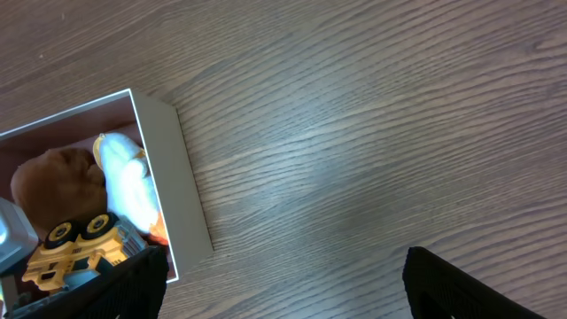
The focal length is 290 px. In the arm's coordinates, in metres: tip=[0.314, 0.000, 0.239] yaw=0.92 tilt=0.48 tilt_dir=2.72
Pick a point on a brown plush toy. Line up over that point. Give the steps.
Brown plush toy: pixel (58, 181)
Going straight down, the gripper lands at: (305, 194)
Offset right in the image ~ -0.263 m
Offset up in the image ~ 0.015 m
Image right, in the arm's axes = (cos(yaw), sin(yaw)) = (cos(0.92), sin(0.92)) = (0.606, 0.796)
Image up, in the arm's axes = (-sin(yaw), cos(yaw)) = (-0.796, 0.606)
Move = offset right * image right + offset up * image up = -0.263 * (0.606, 0.796) + 0.015 * (-0.796, 0.606) = (-0.171, -0.200) m
Goal = tip + move = (0.314, 0.000) + (-0.171, -0.200) = (0.143, -0.200) m
Distance to move = sqrt((-0.171)**2 + (-0.200)**2) = 0.263 m
Lined up to begin with (within 0.02 m)? 0.263 >= 0.02, so no
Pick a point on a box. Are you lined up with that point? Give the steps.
Box: pixel (127, 113)
Going straight down, the gripper lands at: (305, 194)
Offset right in the image ~ -0.212 m
Offset up in the image ~ 0.095 m
Image right, in the arm's axes = (cos(yaw), sin(yaw)) = (cos(0.92), sin(0.92)) = (0.606, 0.796)
Image up, in the arm's axes = (-sin(yaw), cos(yaw)) = (-0.796, 0.606)
Move = offset right * image right + offset up * image up = -0.212 * (0.606, 0.796) + 0.095 * (-0.796, 0.606) = (-0.204, -0.111) m
Goal = tip + move = (0.314, 0.000) + (-0.204, -0.111) = (0.110, -0.111) m
Distance to move = sqrt((-0.204)**2 + (-0.111)**2) = 0.232 m
Lined up (within 0.02 m)? 0.232 >= 0.02, so no
